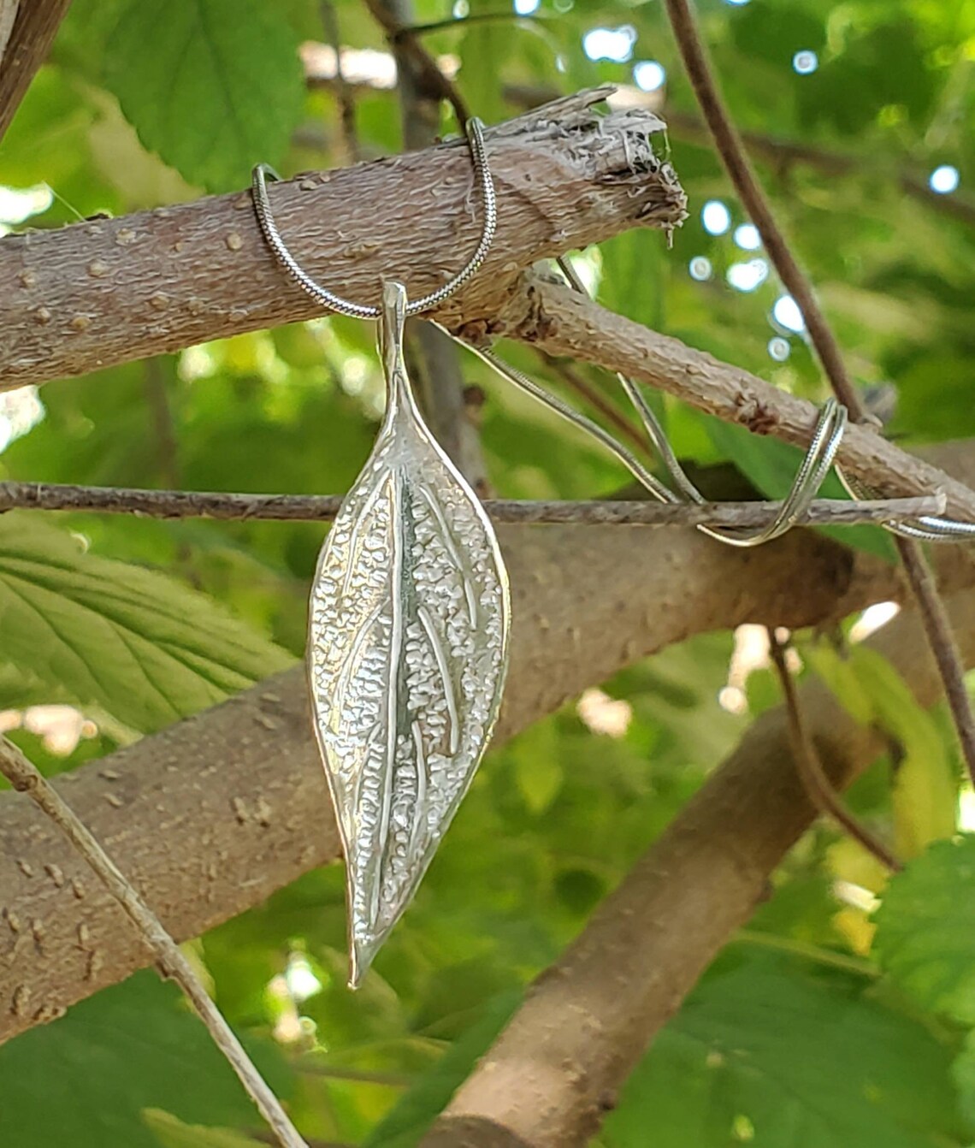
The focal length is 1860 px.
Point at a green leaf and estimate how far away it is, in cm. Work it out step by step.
Pixel: (911, 738)
Opposite edges: (851, 647), (945, 835)
Size in the image = sqrt((945 - 851)**2 + (835 - 647)**2) = 210 px
Real size ~ 2.5 cm
Distance = focal length * real size / size in the image = 1860 * 2.5 / 210 = 22.1 cm
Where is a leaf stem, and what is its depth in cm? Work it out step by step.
Pixel: (806, 952)
Opposite edges: (736, 932), (878, 972)
Size in the image = sqrt((878 - 736)**2 + (972 - 932)**2) = 148 px
Real size ~ 1.7 cm
Distance = focal length * real size / size in the image = 1860 * 1.7 / 148 = 21.4 cm
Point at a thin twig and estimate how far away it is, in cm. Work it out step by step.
Pixel: (814, 765)
Opposite edges: (768, 630), (890, 870)
Size in the image = sqrt((890 - 768)**2 + (870 - 630)**2) = 269 px
Real size ~ 3.1 cm
Distance = focal length * real size / size in the image = 1860 * 3.1 / 269 = 21.4 cm
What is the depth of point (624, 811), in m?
0.290
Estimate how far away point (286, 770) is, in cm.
18.1
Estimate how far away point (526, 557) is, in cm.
20.4
